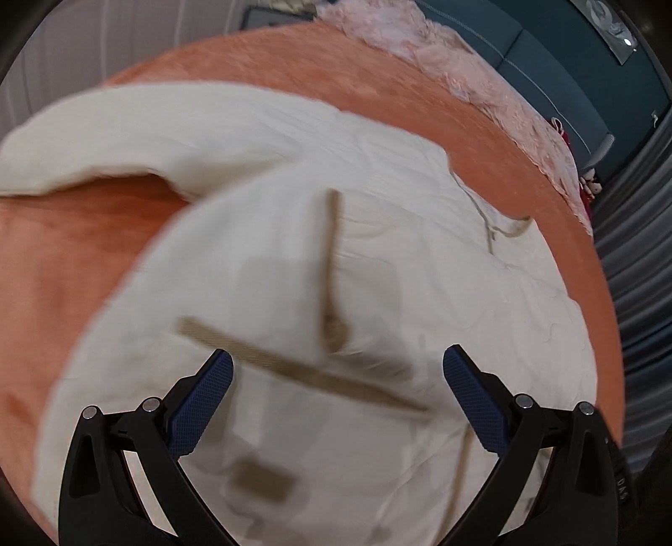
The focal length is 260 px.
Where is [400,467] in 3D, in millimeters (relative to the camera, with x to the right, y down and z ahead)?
(39, 116, 119)

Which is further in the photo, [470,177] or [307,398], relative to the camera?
[470,177]

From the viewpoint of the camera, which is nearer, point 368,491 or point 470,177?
point 368,491

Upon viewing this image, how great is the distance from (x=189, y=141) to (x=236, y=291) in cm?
10.8

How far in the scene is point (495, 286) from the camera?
0.734 feet

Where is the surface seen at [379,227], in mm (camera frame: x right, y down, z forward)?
(32, -35, 191)

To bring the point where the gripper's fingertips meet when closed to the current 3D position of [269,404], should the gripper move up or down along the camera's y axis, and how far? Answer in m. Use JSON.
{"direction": "down", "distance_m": 0.031}

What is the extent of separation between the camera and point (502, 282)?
232 millimetres

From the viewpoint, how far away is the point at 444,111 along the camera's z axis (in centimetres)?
53.0

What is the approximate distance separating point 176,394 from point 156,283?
0.073 meters

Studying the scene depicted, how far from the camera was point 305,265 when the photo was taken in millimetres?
157

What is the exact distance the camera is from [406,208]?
0.218 meters

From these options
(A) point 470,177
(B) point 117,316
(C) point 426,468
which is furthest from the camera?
(A) point 470,177

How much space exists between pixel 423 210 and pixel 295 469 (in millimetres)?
227

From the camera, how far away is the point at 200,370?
8.4cm

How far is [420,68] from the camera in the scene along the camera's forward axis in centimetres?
72.4

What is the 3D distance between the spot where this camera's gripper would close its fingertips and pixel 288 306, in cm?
3.3

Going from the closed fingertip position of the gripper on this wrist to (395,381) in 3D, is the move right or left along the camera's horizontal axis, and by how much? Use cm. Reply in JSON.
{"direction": "right", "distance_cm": 3.7}

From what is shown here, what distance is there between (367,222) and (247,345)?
11.9cm

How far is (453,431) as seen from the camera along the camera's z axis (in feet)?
0.468

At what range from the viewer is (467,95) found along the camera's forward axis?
73.4cm

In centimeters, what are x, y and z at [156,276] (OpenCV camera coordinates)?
(-9.9, 0.2, 11.7)

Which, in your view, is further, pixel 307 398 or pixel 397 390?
pixel 397 390

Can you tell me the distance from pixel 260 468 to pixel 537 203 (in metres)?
0.759

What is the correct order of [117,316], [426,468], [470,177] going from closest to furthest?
[117,316] → [426,468] → [470,177]

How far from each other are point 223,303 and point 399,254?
0.128 metres

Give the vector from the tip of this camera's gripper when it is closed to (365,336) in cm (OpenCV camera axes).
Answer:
(1.8, 0.3, 2.0)
